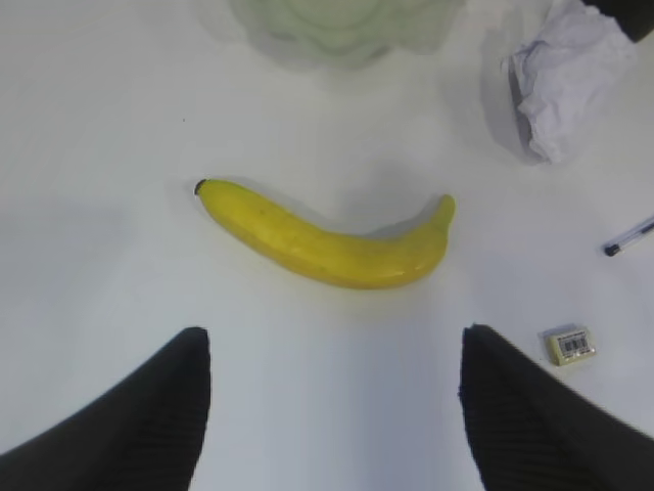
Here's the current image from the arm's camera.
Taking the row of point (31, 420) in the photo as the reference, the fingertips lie above it.
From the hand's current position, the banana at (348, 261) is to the right.
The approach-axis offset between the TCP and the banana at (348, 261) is 21.6 cm.
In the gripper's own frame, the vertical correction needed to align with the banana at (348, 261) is 7.3 cm down.
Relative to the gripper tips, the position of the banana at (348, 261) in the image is higher.
